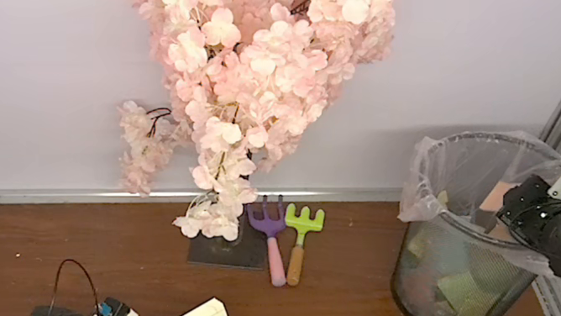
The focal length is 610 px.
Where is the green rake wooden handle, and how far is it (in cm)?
(302, 222), 119.6 cm
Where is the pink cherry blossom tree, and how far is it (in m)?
(239, 40), 0.674 m
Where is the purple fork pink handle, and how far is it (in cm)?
(268, 224), 118.4 cm
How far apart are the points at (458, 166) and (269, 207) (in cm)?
36.5
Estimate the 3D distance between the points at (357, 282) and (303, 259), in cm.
10.6
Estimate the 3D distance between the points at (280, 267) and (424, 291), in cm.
25.1
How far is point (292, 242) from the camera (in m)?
1.151
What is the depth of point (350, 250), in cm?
115.4
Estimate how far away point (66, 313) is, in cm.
77.3
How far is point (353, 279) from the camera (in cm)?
110.7
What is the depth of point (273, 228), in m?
1.181
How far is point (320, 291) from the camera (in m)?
1.093
